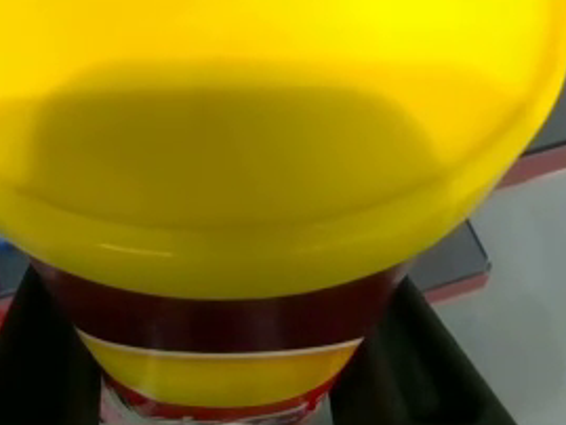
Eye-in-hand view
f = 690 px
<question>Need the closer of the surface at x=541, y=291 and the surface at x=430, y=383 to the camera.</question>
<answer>The surface at x=430, y=383 is closer to the camera.</answer>
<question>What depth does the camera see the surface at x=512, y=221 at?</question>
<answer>4.6 feet or so.</answer>
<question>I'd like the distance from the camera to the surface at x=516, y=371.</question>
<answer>It's about 4.3 feet away.</answer>
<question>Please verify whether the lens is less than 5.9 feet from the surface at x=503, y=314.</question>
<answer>yes</answer>
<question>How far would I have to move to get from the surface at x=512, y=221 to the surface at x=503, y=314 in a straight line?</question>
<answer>~0.6 feet</answer>
